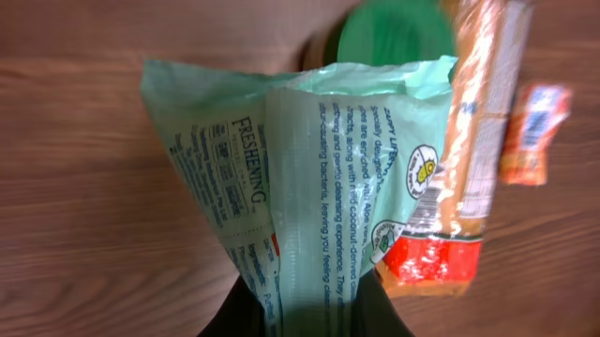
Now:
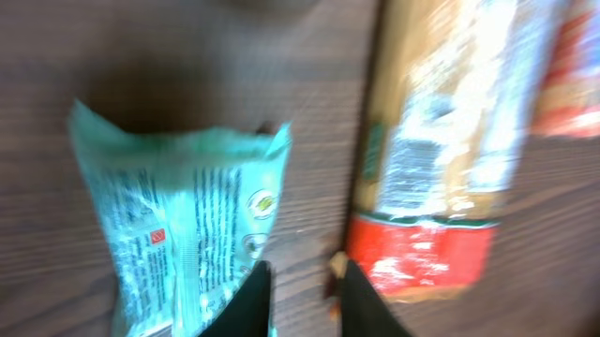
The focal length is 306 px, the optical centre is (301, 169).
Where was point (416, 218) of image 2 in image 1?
[428, 234]
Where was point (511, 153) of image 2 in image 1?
[486, 194]
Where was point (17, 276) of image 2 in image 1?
[204, 260]
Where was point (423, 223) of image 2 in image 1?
[432, 237]
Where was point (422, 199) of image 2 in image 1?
[430, 222]
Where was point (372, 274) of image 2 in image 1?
[400, 270]
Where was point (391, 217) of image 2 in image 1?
[411, 233]
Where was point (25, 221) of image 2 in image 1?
[211, 230]
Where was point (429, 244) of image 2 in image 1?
[437, 251]
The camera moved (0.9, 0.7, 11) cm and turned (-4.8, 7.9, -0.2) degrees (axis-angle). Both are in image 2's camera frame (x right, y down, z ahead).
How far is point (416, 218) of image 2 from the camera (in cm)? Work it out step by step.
In image 1: (428, 234)
Lens distortion: small
Corrected for the turn = (428, 234) rotated by (4.8, -7.9, 0.2) degrees = (379, 206)
Disparity in x = 379 - 416 = -37 px
Pixels from centre = 379 - 301 = 78 px
Depth = (focal length * move right - pixels from centre * move ahead) / disparity = (306 * 0.9 - 78 * 11) / (-37) = (275.4 - 858) / (-37) = -582.6 / (-37) = 15.7 cm
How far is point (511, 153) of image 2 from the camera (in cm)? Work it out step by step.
In image 1: (486, 194)
Lens distortion: small
Corrected for the turn = (486, 194) rotated by (4.8, -7.9, 0.2) degrees = (432, 168)
Disparity in x = 432 - 511 = -79 px
Pixels from centre = 432 - 301 = 131 px
Depth = (focal length * move right - pixels from centre * move ahead) / disparity = (306 * 0.9 - 131 * 11) / (-79) = (275.4 - 1441) / (-79) = -1165.6 / (-79) = 14.8 cm
